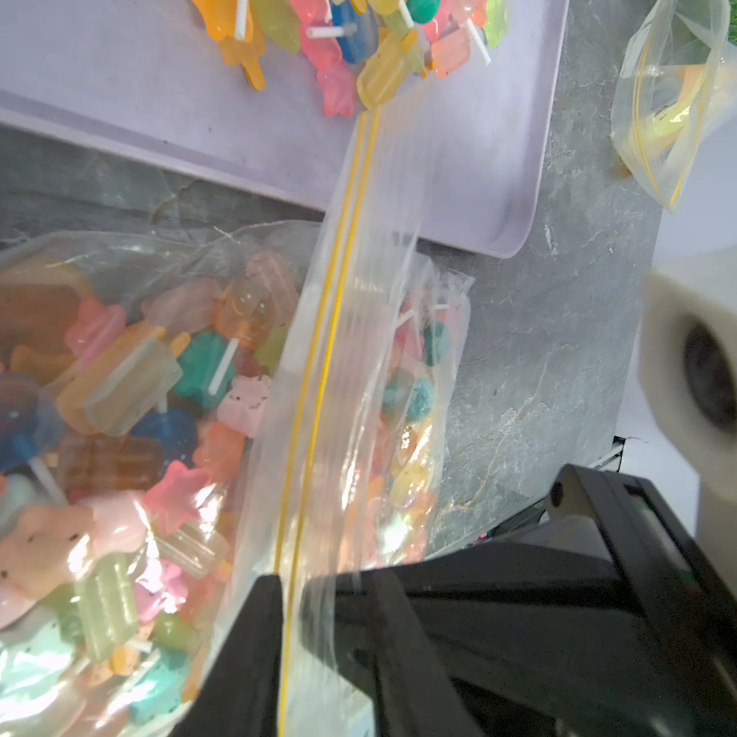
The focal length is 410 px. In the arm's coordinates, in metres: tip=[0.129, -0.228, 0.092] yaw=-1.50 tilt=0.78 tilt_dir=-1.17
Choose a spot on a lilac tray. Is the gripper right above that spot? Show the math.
Lilac tray: pixel (109, 75)
Going straight down, the gripper lands at: (209, 507)
Gap right in the picture: about -0.010 m
Gap up in the picture: about 0.116 m
Picture right, in the arm's axes = (cos(yaw), sin(yaw)) = (cos(-1.50), sin(-1.50)) = (0.071, -0.997)
Picture up, in the arm's axes = (-sin(yaw), cos(yaw)) = (0.997, 0.071)
Move = gap right * picture right + gap up * picture up = -0.010 * (0.071, -0.997) + 0.116 * (0.997, 0.071) = (0.115, 0.018) m
New position = tip + move = (0.129, -0.228) + (0.115, 0.018) = (0.244, -0.210) m
Distance to move = sqrt(0.115^2 + 0.018^2) = 0.116 m
Lined up (within 0.02 m)? 0.116 >= 0.02, so no
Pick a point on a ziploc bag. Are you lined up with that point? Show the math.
Ziploc bag: pixel (690, 78)
Going straight down, the gripper lands at: (209, 507)
Gap right in the picture: about 0.392 m
Gap up in the picture: about 0.193 m
Picture right, in the arm's axes = (cos(yaw), sin(yaw)) = (cos(-1.50), sin(-1.50)) = (0.071, -0.997)
Picture up, in the arm's axes = (-sin(yaw), cos(yaw)) = (0.997, 0.071)
Move = gap right * picture right + gap up * picture up = 0.392 * (0.071, -0.997) + 0.193 * (0.997, 0.071) = (0.220, -0.377) m
New position = tip + move = (0.129, -0.228) + (0.220, -0.377) = (0.349, -0.605) m
Distance to move = sqrt(0.220^2 + (-0.377)^2) = 0.436 m
Lined up (within 0.02 m)? 0.436 >= 0.02, so no
